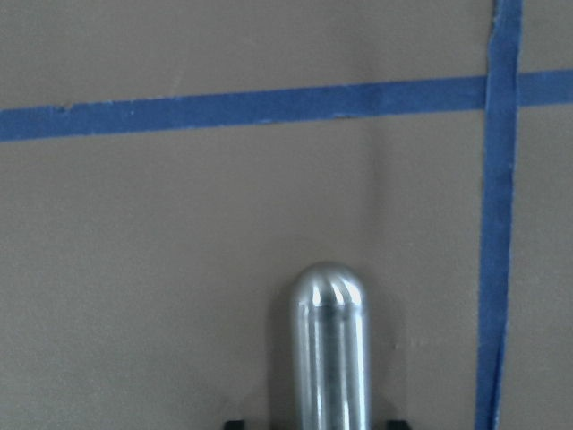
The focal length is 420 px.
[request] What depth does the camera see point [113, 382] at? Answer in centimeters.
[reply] 15.0
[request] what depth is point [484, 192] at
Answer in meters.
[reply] 0.133
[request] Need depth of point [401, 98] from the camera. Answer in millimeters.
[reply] 127
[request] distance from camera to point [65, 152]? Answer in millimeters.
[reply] 133
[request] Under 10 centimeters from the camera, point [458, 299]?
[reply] Nope
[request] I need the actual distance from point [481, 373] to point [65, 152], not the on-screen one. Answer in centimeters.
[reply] 15.9
